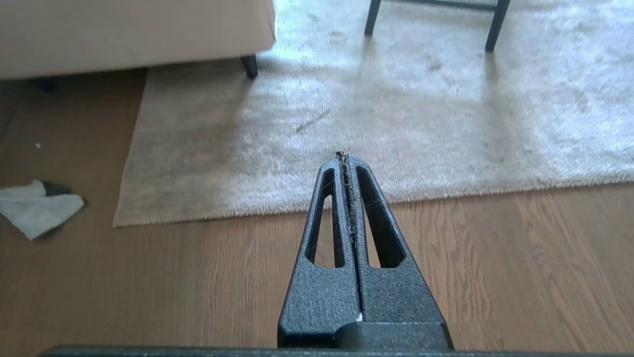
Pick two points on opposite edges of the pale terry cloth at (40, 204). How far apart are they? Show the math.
True size ≈ 12.3 cm
Edges: (30, 185), (53, 228)
Size in pixels = √((53 - 30)² + (228 - 185)²) = 49 px
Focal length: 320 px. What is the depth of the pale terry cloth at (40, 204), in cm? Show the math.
Distance from the camera = focal length · true size / size in pixels = 320 · 12.3 / 49 = 80.3 cm
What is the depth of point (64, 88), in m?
1.00
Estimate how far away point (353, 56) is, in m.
0.98
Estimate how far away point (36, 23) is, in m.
0.70
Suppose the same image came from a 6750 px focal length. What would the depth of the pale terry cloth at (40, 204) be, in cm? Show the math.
Distance from the camera = focal length · true size / size in pixels = 6750 · 12.3 / 49 = 1694.4 cm
